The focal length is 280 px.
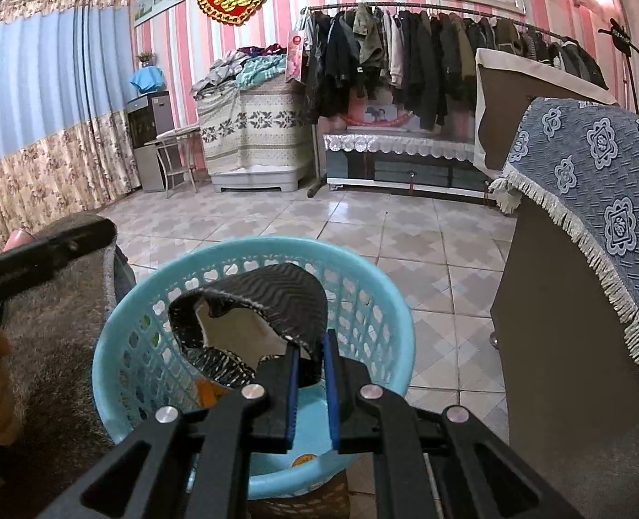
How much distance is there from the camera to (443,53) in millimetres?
1166

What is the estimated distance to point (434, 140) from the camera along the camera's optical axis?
154.3 centimetres

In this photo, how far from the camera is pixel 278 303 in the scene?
0.371 ft

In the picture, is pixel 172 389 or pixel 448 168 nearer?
pixel 172 389

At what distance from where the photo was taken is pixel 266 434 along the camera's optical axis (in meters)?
0.062

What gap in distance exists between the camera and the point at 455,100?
1.428m

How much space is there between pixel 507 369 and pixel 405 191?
1.419 meters

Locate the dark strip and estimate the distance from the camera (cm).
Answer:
(259, 302), 11.0 cm

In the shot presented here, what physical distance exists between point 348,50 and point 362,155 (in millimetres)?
702

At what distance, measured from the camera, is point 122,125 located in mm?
2113

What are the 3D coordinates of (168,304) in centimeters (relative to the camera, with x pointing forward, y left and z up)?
(24.8, 15.0, -4.4)

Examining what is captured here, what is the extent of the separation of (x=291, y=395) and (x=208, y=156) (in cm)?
218.2

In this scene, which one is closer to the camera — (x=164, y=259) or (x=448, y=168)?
(x=164, y=259)

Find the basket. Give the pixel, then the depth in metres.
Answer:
[368,293], 0.238 metres

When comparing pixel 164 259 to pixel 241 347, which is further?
pixel 164 259

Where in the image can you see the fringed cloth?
[606,201]

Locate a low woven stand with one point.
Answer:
[304,510]

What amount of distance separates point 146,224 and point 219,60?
1.311m

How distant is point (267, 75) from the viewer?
148.4 centimetres

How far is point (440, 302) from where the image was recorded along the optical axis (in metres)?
0.906

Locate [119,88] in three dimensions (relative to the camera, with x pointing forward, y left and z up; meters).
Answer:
(1.926, 2.021, 1.765)
